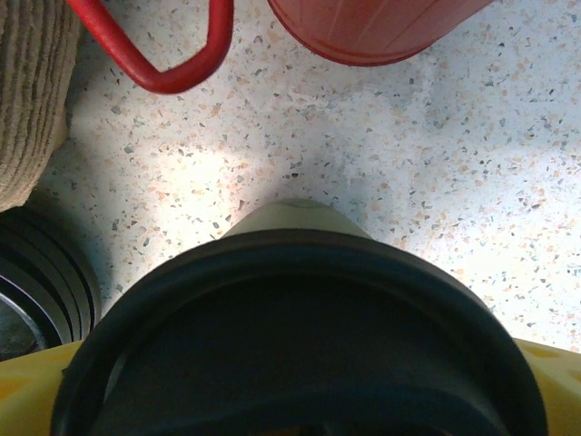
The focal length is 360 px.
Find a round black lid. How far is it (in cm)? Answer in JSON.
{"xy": [300, 336], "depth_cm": 4.9}
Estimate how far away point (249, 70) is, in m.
0.149
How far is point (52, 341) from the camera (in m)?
0.126
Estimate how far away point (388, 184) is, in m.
0.161
